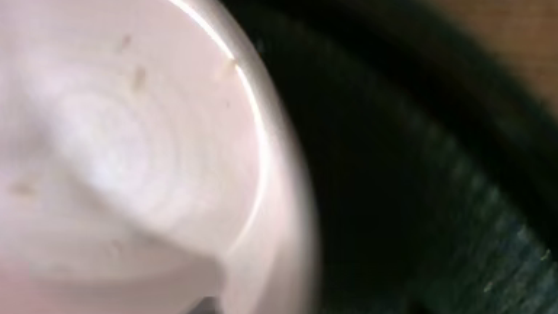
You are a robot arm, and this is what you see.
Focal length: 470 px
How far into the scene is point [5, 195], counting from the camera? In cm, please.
13.3 cm
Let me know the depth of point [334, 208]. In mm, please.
117 mm
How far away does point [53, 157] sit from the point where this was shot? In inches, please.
5.2 in
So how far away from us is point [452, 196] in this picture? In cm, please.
10.5 cm
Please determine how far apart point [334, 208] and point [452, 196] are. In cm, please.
2.8 cm
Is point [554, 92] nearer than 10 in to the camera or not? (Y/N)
Y
